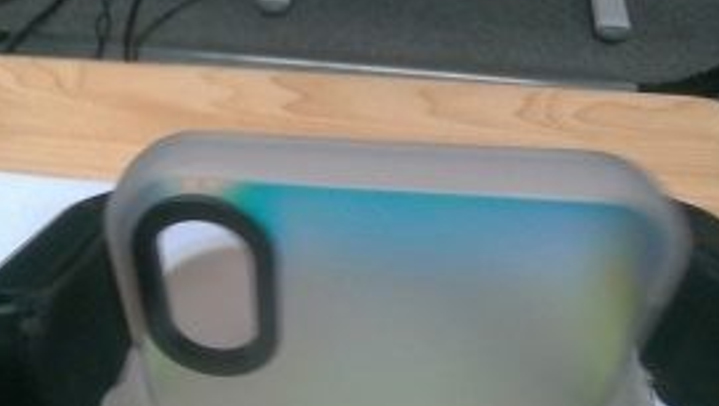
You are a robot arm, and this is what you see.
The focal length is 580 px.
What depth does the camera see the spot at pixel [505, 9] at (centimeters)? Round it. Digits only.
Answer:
134
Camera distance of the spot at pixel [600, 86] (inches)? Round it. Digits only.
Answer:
48
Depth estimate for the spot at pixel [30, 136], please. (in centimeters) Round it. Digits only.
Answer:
28
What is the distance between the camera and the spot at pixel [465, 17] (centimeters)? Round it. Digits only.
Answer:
132
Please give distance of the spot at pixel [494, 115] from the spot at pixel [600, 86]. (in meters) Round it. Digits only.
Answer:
1.03
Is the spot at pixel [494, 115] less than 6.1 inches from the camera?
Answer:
No.
